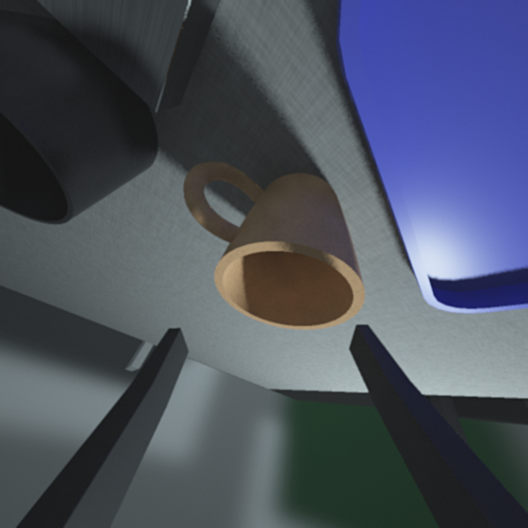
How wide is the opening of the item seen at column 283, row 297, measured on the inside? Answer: 7 centimeters
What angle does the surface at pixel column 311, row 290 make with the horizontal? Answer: 86 deg
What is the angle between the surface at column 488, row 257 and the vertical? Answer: 90 deg
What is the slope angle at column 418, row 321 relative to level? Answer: 0 deg
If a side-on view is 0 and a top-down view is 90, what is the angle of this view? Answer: 41 deg
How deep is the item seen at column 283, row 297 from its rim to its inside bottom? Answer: 8 centimeters
